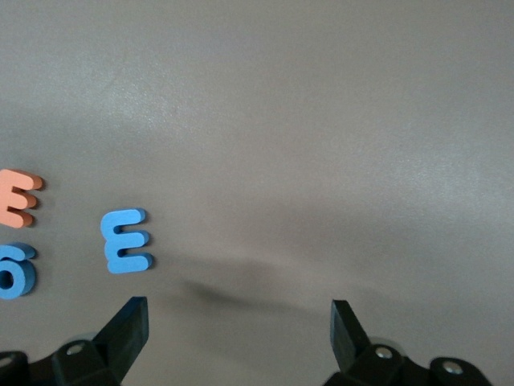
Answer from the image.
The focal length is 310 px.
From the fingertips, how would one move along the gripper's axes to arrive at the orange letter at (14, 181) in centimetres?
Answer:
Left by 13 cm / up by 7 cm / forward by 2 cm.
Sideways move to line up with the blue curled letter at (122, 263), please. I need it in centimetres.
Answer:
Left by 7 cm.
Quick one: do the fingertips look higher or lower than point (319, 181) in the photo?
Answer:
Lower.
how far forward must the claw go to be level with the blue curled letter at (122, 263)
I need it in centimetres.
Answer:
About 2 cm.
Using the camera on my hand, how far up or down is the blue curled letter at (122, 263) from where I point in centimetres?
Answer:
Up by 2 cm.
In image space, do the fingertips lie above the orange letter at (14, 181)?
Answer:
No.
